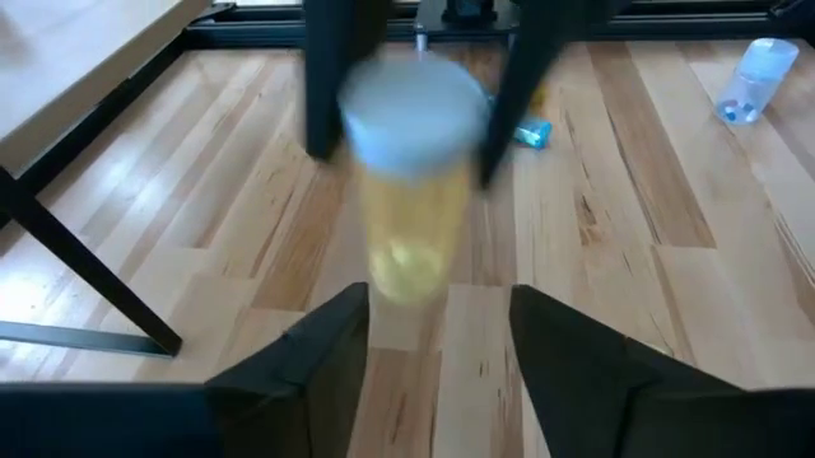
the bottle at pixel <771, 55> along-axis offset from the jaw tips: 10 inches
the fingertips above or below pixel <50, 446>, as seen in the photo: Above
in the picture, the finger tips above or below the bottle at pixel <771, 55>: Below
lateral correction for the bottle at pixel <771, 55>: Right
